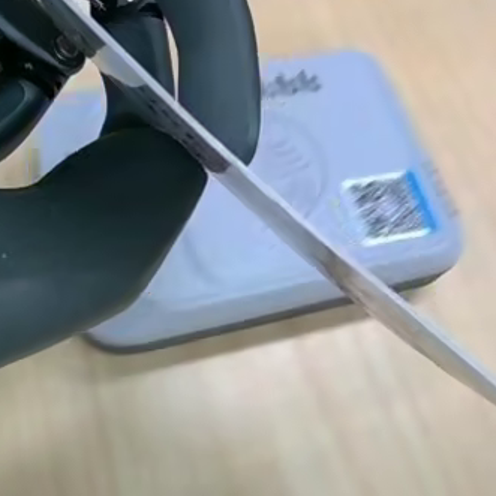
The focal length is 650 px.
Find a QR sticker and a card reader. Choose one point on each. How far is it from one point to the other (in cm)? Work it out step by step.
QR sticker: at (382, 195), depth: about 18.7 cm
Card reader: at (343, 164), depth: about 19.2 cm
Gap in the image plane: about 1.4 cm
Depth gap = 19.2 - 18.7 = 0.5 cm
Total distance = sqrt(gap in the image plane^2 + depth gap^2) = sqrt(1.4^2 + 0.5^2) = 1.5 cm
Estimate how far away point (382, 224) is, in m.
0.183
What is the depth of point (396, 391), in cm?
18.7
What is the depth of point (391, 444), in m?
0.179
